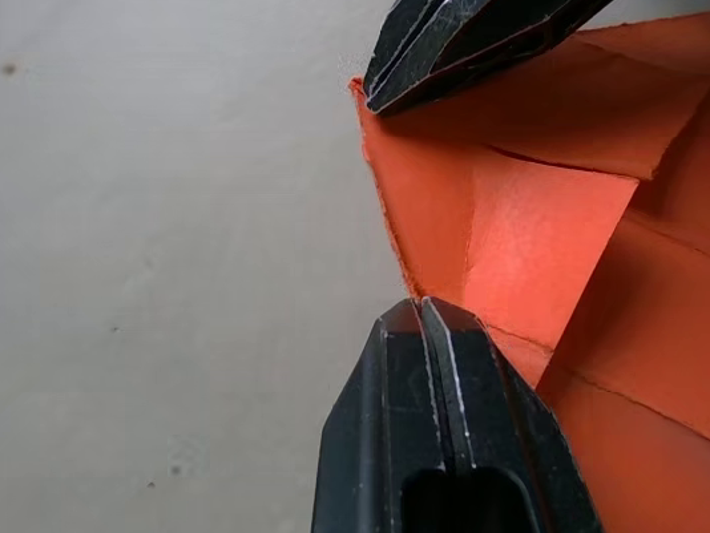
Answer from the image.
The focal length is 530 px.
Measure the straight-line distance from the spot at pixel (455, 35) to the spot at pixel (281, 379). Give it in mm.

roughly 74 mm

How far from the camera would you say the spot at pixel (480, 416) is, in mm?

roughly 62 mm

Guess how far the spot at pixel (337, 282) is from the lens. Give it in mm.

roughly 109 mm

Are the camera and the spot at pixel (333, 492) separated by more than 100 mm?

no

